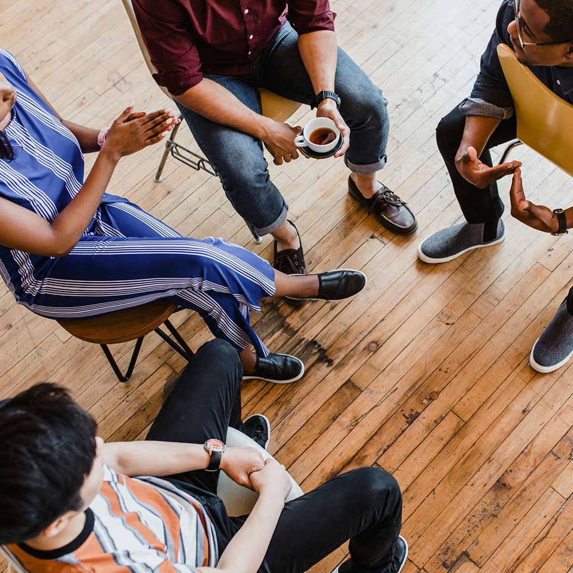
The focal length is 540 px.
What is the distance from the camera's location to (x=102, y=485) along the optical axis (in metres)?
1.08

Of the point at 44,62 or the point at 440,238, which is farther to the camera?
the point at 44,62

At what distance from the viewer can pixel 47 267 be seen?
5.37 feet

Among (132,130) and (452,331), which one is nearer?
(132,130)

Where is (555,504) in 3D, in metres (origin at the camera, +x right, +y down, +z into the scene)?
(0.92, 0.75, 1.85)

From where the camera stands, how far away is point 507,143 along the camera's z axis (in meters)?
2.57

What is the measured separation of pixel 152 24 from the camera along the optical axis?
5.68 ft

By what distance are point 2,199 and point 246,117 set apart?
34.0 inches

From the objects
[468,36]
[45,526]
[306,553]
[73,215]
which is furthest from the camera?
[468,36]

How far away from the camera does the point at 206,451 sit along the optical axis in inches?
51.3

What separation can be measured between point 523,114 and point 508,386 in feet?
3.26

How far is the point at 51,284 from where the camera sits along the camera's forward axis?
164 cm

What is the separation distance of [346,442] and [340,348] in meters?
0.38

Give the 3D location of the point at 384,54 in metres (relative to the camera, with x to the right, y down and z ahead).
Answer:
(0.52, -1.23, 2.86)

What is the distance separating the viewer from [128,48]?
121 inches

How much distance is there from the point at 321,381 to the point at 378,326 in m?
0.34

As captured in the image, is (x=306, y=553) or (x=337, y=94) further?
(x=337, y=94)

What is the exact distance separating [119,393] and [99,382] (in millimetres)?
105

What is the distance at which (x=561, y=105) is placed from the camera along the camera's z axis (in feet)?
5.07

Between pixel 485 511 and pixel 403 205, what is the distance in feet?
4.21

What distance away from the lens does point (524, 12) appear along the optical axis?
142 centimetres

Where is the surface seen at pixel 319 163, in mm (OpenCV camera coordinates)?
(162, -604, 2653)

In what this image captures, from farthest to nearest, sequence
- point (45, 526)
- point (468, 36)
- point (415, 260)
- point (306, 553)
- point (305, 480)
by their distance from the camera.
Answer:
1. point (468, 36)
2. point (415, 260)
3. point (305, 480)
4. point (306, 553)
5. point (45, 526)
